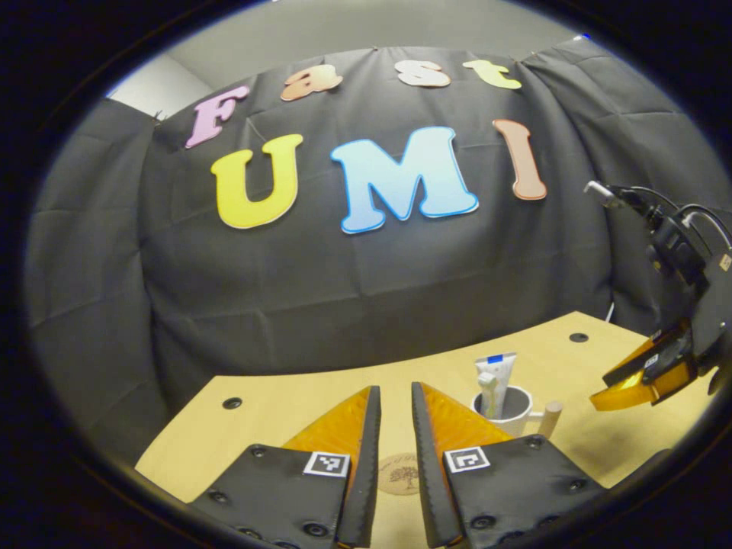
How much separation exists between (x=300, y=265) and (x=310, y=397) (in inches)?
15.63

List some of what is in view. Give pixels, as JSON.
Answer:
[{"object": "cup", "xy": [508, 412]}, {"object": "coaster", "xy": [397, 473]}]

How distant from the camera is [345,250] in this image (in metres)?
0.666

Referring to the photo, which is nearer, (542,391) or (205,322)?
(542,391)

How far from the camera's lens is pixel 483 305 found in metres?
0.653

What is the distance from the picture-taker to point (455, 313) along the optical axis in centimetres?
66.3

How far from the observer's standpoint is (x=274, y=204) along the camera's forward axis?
66.4 centimetres

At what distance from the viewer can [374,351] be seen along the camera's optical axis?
686 millimetres

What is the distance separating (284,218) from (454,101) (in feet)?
2.462

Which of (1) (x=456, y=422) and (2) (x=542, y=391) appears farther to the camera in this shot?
(2) (x=542, y=391)

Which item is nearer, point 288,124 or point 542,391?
point 542,391

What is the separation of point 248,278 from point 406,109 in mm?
799

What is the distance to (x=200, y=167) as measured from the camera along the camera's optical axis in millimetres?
653

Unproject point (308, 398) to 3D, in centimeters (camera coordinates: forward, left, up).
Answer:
(49.7, 14.3, -32.8)

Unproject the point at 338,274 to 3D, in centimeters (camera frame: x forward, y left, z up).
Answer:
(67.0, 7.5, 0.1)

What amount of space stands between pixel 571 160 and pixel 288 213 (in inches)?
40.99

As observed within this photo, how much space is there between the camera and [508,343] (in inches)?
21.49

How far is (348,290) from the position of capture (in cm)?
67.3
